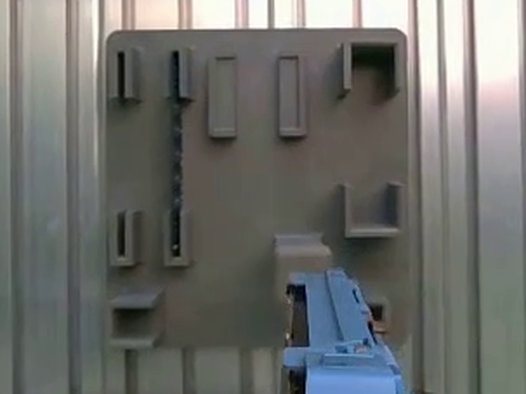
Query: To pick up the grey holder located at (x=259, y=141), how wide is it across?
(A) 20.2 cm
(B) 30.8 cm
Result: (A)
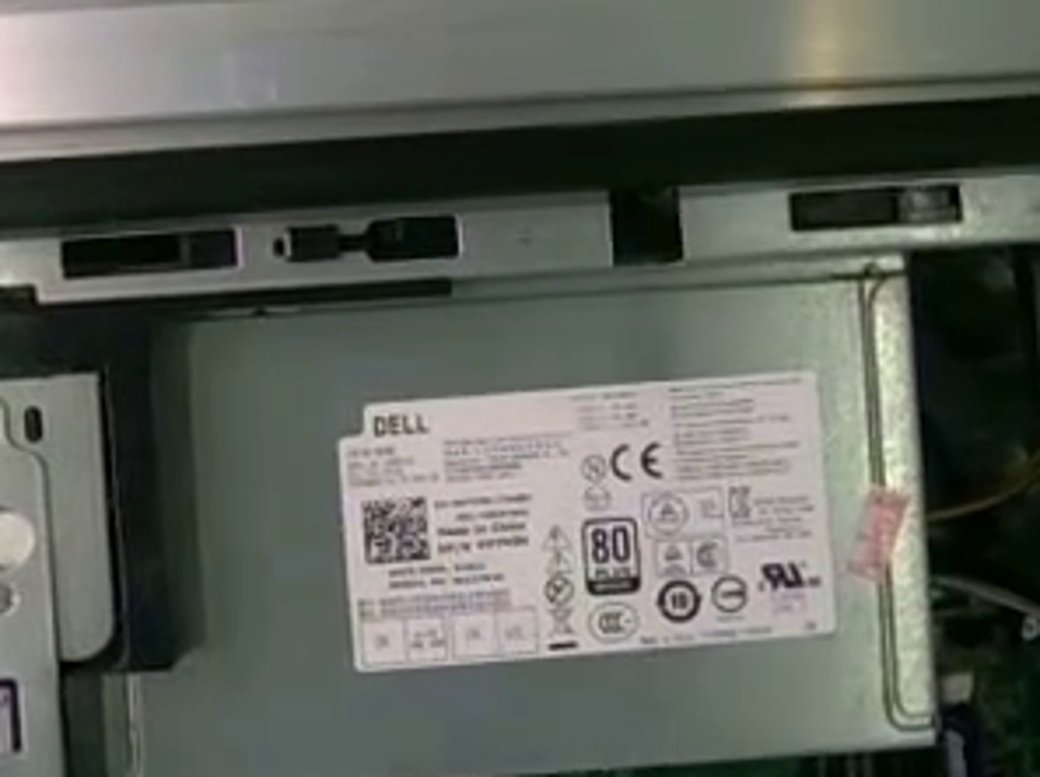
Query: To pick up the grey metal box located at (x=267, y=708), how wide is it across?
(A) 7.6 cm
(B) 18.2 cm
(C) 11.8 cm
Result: (A)
